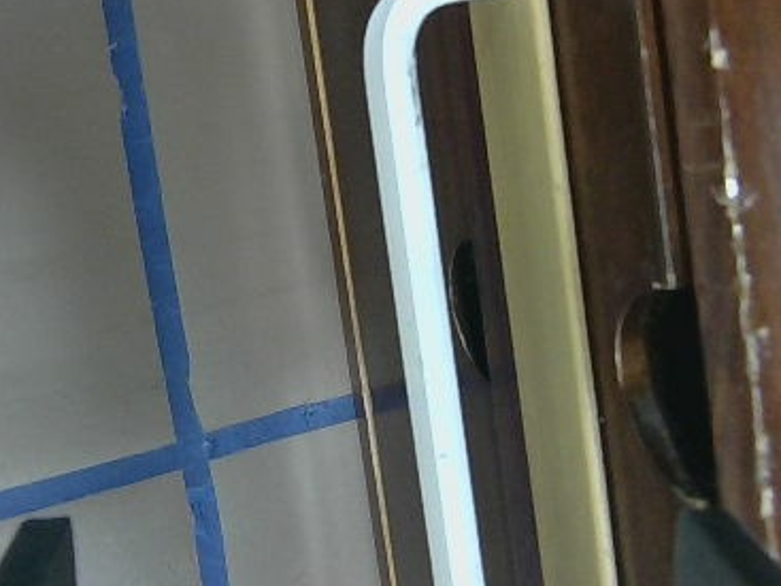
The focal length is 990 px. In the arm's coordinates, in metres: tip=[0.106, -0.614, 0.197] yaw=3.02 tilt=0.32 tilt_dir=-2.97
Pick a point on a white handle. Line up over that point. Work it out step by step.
White handle: at (394, 28)
Spot straight below the gripper: (162, 334)
Offset right in the picture ≈ 0.021 m
Offset up in the picture ≈ 0.086 m
Picture right, in the arm's axes = (cos(yaw), sin(yaw)) = (cos(3.02), sin(3.02)) = (-0.993, 0.121)
Picture up, in the arm's axes = (-sin(yaw), cos(yaw)) = (-0.121, -0.993)
Move = offset right * picture right + offset up * picture up = 0.021 * (-0.993, 0.121) + 0.086 * (-0.121, -0.993) = (-0.031, -0.083) m
New position = tip + move = (0.106, -0.614) + (-0.031, -0.083) = (0.075, -0.697) m
Length of the move = sqrt((-0.031)^2 + (-0.083)^2) = 0.089 m
Lined up before moving (within 0.02 m)? 0.089 >= 0.02, so no
